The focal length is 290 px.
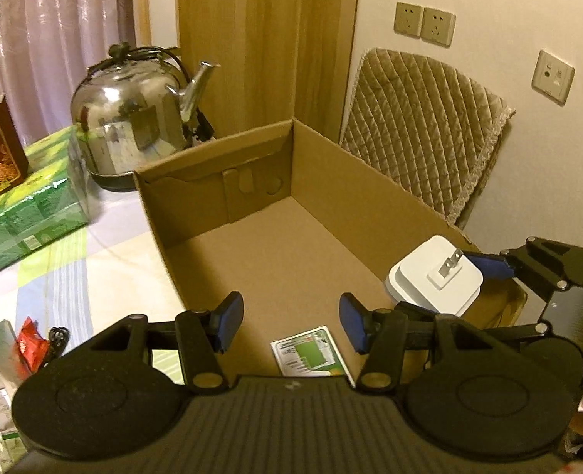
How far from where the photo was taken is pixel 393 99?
24.26 inches

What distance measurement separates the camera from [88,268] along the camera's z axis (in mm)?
325

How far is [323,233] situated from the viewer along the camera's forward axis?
1.285 feet

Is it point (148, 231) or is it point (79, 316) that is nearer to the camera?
point (79, 316)

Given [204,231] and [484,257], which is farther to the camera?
[204,231]

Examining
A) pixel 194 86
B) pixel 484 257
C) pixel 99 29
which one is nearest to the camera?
pixel 484 257

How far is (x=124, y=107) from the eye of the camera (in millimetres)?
369

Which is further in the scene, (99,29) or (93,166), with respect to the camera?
(99,29)

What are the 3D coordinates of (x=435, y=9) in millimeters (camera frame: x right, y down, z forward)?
(331, -518, 442)

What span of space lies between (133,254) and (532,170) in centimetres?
75.3

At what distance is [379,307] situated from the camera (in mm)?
316

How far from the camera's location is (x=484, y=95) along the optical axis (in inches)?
16.73

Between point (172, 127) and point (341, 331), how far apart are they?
0.409 metres

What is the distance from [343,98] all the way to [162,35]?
565mm

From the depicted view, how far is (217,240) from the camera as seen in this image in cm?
37.2

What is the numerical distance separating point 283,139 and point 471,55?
0.492 m

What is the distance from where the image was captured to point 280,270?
1.141 feet

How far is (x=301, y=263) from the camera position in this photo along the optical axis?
14.00 inches

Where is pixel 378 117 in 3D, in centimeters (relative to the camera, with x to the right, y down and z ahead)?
(22.3, -30.5, 67.0)

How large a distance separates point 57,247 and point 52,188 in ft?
0.321

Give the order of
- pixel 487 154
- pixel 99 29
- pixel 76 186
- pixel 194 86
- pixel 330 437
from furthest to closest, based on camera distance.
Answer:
pixel 99 29 > pixel 487 154 > pixel 194 86 > pixel 76 186 > pixel 330 437

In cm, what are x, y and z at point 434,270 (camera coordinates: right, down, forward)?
(9.8, 2.4, 17.9)

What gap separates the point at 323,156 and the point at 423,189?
0.408 m
